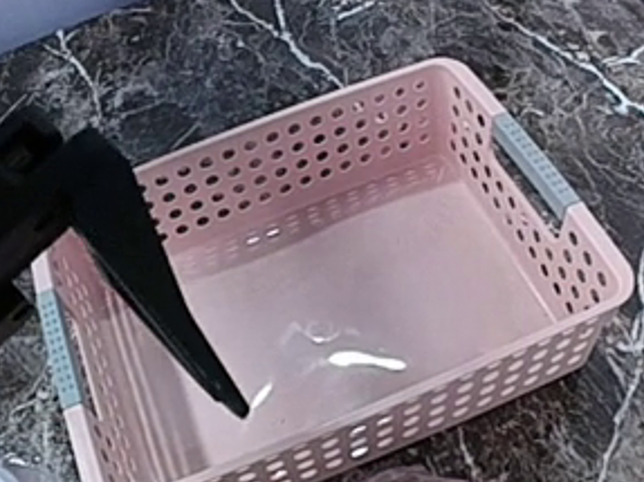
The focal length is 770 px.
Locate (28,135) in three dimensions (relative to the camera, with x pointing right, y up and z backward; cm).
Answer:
(-7.7, 2.9, -19.3)

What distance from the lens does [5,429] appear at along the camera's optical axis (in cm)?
44.9

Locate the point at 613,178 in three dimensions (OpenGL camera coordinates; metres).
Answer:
(0.208, 0.048, -0.524)

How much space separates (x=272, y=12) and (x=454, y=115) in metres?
0.254

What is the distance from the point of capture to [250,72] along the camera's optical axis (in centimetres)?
63.4

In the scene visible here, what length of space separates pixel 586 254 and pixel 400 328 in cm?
12.4

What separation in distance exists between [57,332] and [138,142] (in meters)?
0.244

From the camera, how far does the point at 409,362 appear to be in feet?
1.475

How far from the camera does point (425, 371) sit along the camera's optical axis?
1.458 feet

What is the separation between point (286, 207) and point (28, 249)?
1.092 feet

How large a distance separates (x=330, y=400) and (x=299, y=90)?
0.901 feet

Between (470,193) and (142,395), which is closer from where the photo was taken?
(142,395)

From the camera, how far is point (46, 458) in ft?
1.425

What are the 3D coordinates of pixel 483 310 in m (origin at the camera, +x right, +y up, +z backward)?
(0.100, -0.041, -0.466)

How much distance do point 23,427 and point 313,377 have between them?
0.612ft

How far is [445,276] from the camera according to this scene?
48.5 cm

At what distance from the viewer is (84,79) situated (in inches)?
25.95

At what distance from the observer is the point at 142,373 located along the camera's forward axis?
0.460 metres

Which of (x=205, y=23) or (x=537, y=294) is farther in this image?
(x=205, y=23)

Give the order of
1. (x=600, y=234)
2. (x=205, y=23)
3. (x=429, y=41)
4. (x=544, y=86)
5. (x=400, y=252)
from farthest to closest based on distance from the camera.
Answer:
(x=205, y=23), (x=429, y=41), (x=544, y=86), (x=400, y=252), (x=600, y=234)

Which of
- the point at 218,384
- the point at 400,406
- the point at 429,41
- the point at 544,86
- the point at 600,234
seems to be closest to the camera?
the point at 218,384

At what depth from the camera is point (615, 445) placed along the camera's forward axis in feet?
1.333

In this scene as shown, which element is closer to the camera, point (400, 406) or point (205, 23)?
point (400, 406)
